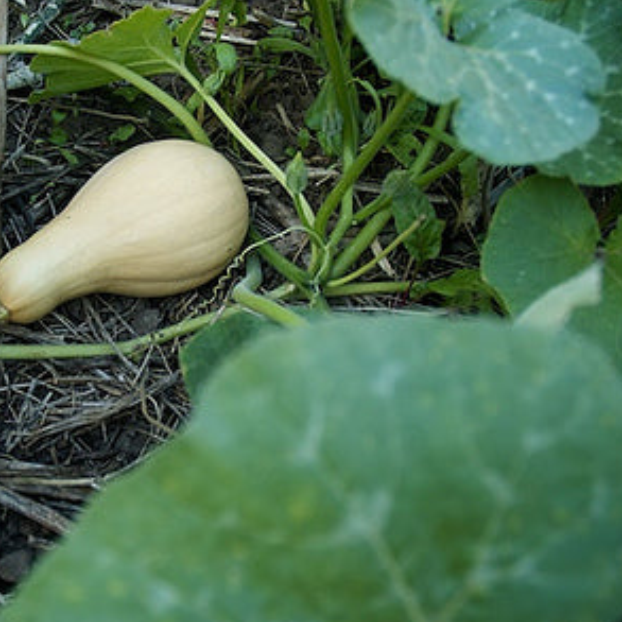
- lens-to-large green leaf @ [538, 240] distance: 1.17m
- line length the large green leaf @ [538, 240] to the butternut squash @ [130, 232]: 0.33m
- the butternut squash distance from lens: 1.30m
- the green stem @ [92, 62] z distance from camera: 1.31m
